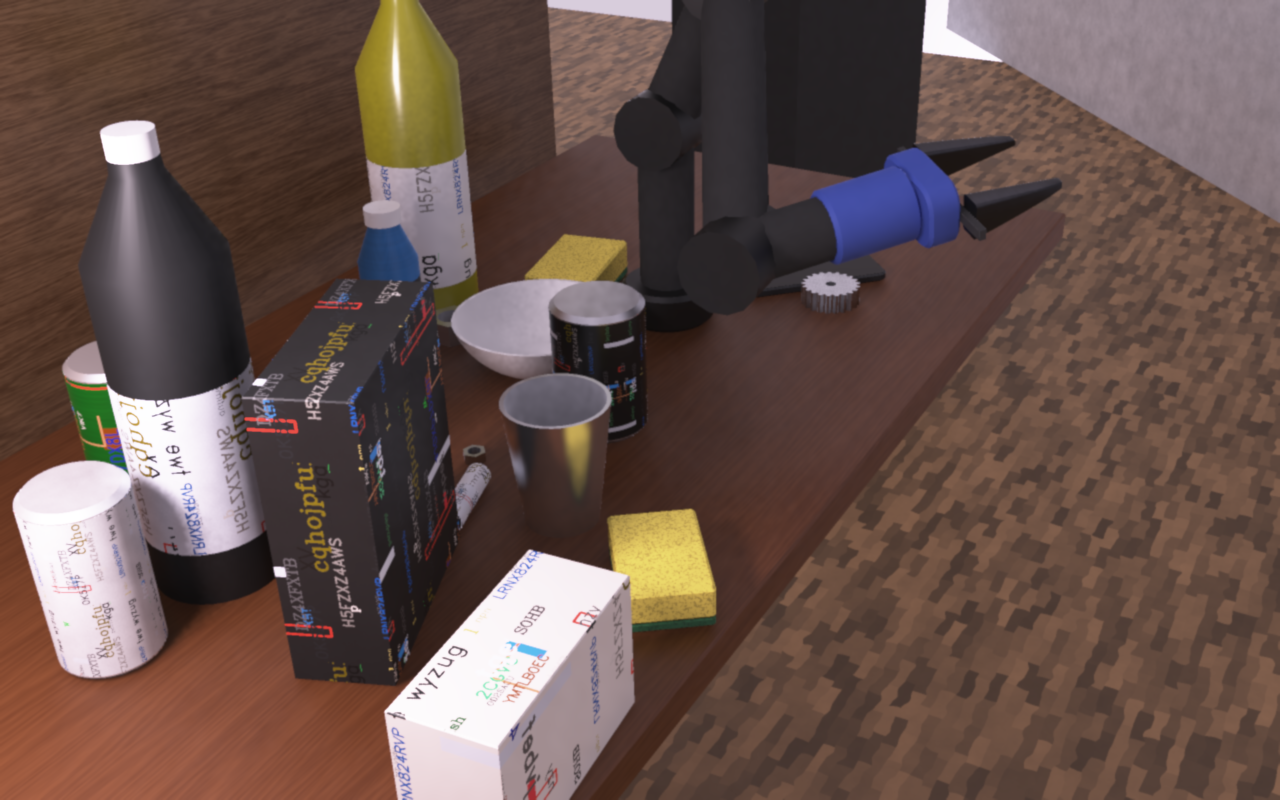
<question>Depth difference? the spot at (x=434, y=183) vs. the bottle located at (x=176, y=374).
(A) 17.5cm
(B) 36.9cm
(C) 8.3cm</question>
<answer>B</answer>
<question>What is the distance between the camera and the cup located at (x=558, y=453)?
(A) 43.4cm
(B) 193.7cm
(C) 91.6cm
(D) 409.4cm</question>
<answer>C</answer>
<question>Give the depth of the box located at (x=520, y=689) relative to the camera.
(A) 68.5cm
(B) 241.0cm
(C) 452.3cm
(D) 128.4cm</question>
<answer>A</answer>
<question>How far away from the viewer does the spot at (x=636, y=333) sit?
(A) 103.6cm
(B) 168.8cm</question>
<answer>A</answer>
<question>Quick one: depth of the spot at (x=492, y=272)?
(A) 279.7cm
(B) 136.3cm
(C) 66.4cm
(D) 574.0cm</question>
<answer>B</answer>
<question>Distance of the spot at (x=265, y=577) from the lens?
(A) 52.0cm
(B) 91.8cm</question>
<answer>B</answer>
